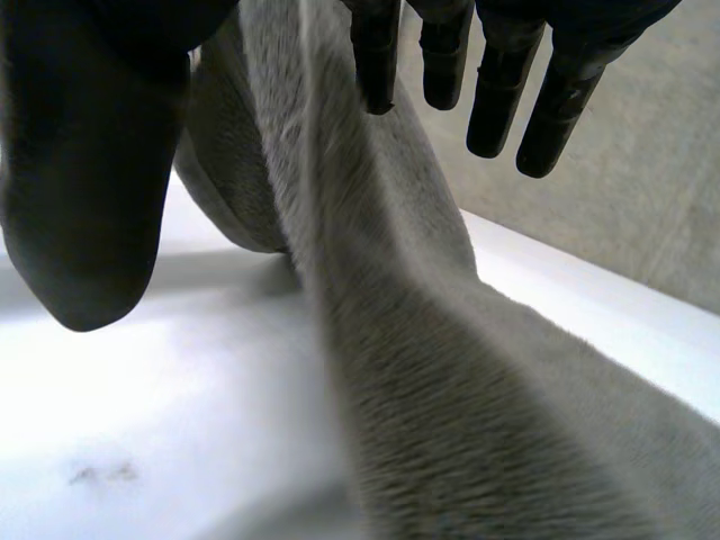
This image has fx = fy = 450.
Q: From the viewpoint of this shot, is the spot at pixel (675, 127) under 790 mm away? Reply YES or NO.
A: YES.
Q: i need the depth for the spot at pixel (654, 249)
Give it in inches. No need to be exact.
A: About 24 in.
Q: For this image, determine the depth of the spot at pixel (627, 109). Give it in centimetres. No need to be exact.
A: About 61 cm.
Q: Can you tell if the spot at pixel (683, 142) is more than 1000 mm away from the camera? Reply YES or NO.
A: NO.
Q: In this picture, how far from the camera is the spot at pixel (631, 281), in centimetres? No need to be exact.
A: About 62 cm.
